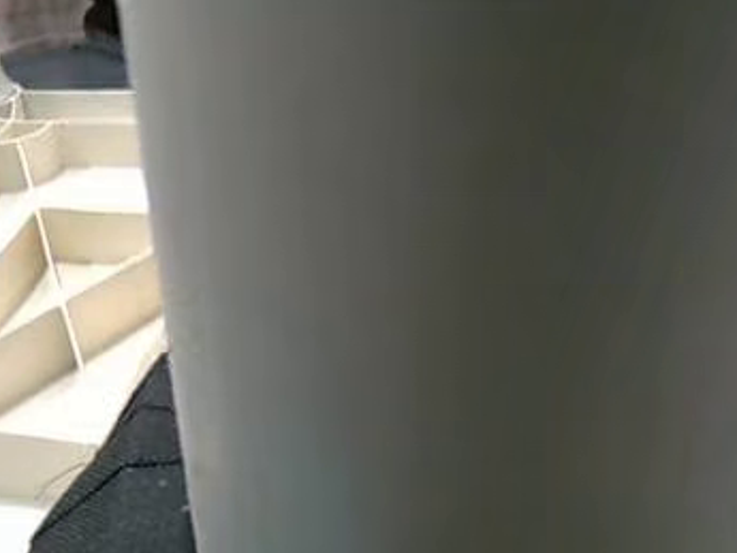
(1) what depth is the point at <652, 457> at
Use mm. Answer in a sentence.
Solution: The depth of the point at <652, 457> is 55 millimeters.
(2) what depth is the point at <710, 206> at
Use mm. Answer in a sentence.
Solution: The depth of the point at <710, 206> is 47 millimeters.
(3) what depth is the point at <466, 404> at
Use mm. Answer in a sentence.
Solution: The depth of the point at <466, 404> is 52 millimeters.
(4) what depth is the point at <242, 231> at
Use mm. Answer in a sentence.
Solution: The depth of the point at <242, 231> is 49 millimeters.
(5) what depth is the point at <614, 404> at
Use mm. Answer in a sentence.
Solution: The depth of the point at <614, 404> is 52 millimeters.
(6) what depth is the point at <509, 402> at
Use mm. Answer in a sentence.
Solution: The depth of the point at <509, 402> is 52 millimeters.
